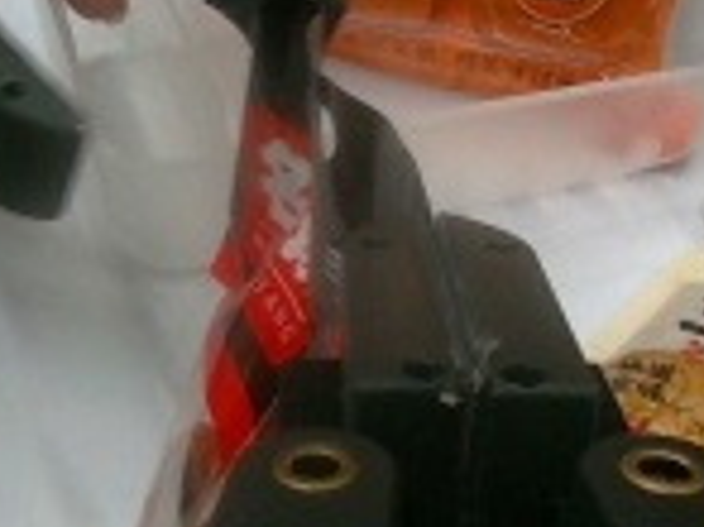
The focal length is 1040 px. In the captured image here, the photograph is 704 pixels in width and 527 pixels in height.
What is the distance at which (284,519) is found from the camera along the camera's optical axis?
67 mm

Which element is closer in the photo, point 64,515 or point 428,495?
point 428,495

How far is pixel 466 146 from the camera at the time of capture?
1.051 feet

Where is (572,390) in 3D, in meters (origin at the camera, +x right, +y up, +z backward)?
(0.017, -0.010, -0.081)

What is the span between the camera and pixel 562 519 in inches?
3.06

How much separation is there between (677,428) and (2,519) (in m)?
0.173

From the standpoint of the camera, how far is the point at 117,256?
325 mm

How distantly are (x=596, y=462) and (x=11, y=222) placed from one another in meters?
0.289

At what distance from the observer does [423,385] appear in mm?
81

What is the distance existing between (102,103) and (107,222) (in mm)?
65

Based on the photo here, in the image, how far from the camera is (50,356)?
29.4 centimetres

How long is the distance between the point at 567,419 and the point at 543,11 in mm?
300

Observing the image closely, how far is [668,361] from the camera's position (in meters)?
0.293

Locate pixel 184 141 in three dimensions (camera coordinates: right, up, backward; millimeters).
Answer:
(-60, 43, -368)

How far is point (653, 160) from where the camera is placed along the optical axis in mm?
369

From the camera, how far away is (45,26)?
39.7cm

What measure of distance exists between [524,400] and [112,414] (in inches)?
8.58

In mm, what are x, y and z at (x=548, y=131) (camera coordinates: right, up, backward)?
(62, 42, -330)

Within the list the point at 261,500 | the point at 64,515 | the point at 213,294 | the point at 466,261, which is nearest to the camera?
the point at 261,500

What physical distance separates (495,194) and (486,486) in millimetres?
271

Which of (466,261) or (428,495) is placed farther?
(466,261)

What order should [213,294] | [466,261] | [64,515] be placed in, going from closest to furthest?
[466,261], [64,515], [213,294]

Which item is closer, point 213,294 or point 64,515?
point 64,515
